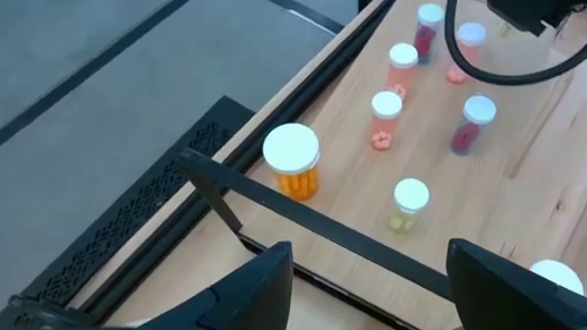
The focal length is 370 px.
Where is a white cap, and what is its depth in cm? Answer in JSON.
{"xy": [290, 149], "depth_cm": 29.8}
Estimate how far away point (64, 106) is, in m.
1.54
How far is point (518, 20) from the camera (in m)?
0.28
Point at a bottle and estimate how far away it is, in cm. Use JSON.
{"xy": [411, 194], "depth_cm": 28.3}
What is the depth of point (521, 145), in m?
0.43
